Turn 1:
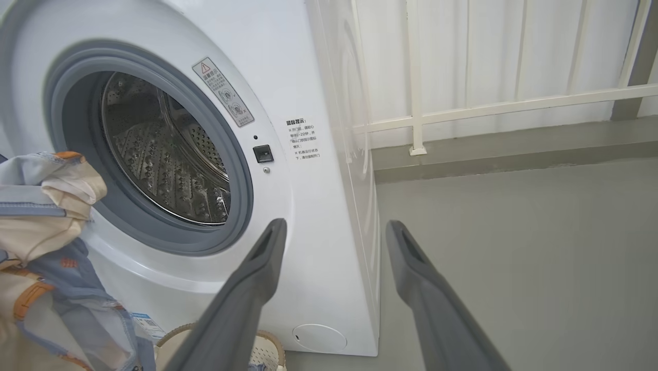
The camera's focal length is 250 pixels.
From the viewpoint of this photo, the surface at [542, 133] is 1.04 metres away.
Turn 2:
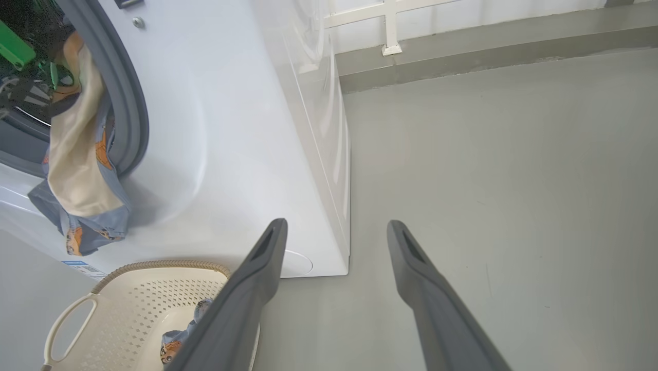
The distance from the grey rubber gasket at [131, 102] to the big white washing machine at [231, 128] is 0.10 metres.
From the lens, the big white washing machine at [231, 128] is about 0.23 metres away.
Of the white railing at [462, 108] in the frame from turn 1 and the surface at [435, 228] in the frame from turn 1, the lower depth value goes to the surface at [435, 228] in the frame from turn 1.
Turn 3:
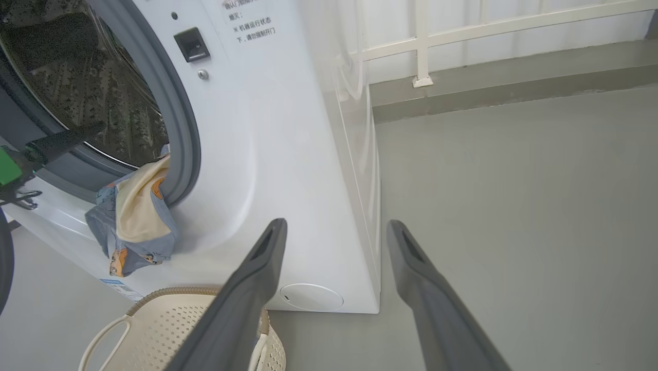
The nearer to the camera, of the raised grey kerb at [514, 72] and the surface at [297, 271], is the surface at [297, 271].
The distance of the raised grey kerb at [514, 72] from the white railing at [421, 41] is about 0.36 metres.
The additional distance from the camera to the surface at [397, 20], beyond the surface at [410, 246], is 0.76 metres.
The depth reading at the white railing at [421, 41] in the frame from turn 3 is 0.83 metres.
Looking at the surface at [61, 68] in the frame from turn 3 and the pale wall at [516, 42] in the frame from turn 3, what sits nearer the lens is the surface at [61, 68] in the frame from turn 3.
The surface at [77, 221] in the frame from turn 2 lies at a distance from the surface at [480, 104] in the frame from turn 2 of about 0.93 metres.
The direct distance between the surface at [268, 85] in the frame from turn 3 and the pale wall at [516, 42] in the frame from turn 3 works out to 1.14 metres.
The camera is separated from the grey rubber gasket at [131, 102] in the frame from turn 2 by 0.24 metres.
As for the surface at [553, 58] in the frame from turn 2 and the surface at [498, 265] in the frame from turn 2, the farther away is the surface at [553, 58] in the frame from turn 2.
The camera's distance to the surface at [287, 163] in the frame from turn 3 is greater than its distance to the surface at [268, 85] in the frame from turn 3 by 0.05 metres.
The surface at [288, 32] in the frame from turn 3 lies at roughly 0.16 metres from the camera.
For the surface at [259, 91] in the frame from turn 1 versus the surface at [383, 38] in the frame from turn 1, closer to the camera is the surface at [259, 91] in the frame from turn 1.
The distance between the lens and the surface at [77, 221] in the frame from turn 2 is 0.32 metres.
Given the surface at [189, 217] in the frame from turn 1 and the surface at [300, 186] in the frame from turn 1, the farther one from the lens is the surface at [189, 217] in the frame from turn 1.
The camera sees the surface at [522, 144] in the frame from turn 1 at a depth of 1.00 metres.
